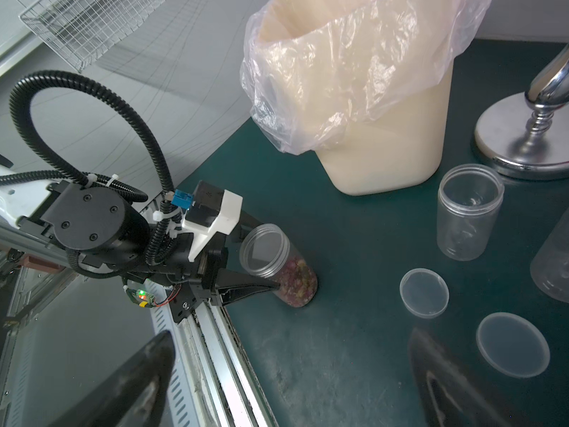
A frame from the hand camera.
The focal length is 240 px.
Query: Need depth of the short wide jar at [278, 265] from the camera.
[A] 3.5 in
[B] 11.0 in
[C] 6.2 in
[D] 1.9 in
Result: [B] 11.0 in
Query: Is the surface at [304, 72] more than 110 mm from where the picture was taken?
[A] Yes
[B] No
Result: [A] Yes
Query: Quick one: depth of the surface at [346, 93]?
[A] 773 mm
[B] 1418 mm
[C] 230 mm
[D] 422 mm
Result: [C] 230 mm
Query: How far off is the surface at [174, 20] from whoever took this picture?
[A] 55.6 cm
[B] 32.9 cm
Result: [A] 55.6 cm
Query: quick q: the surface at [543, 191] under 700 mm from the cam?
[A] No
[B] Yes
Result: [B] Yes
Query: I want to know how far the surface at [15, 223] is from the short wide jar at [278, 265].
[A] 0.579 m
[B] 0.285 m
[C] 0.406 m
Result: [B] 0.285 m
